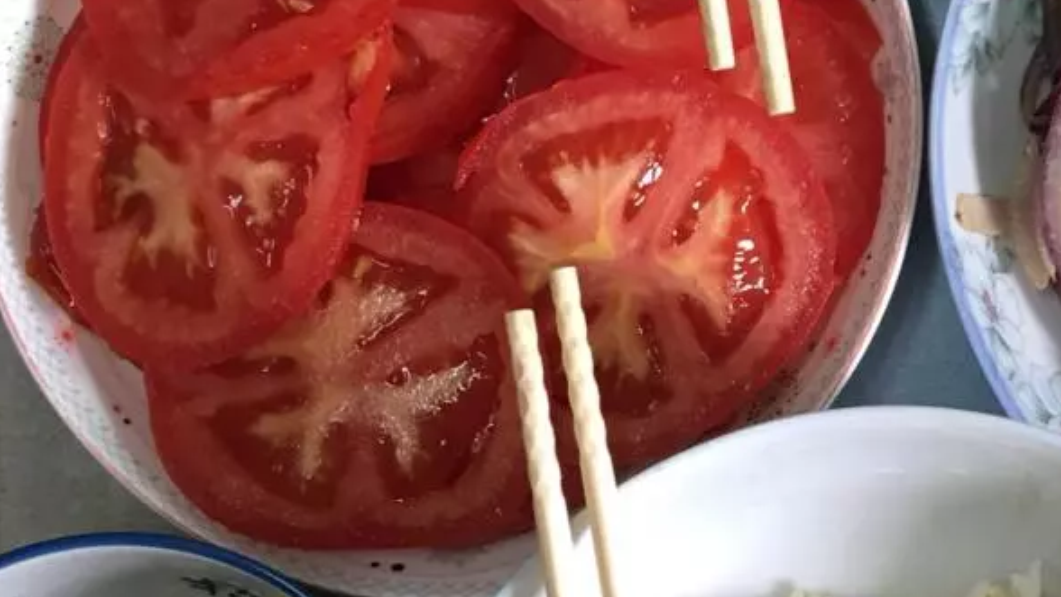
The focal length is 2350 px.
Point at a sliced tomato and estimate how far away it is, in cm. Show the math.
Location: (659, 238)
Opposite edges: (547, 91), (764, 383)
Apparent size = √((764 - 547)² + (383 - 91)²) = 364 px
True size ≈ 7.6 cm
Distance = focal length × true size / apparent size = 2350 × 7.6 / 364 = 49.1 cm
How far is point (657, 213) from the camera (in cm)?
48.7
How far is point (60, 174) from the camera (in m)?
0.497
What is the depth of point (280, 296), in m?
0.487
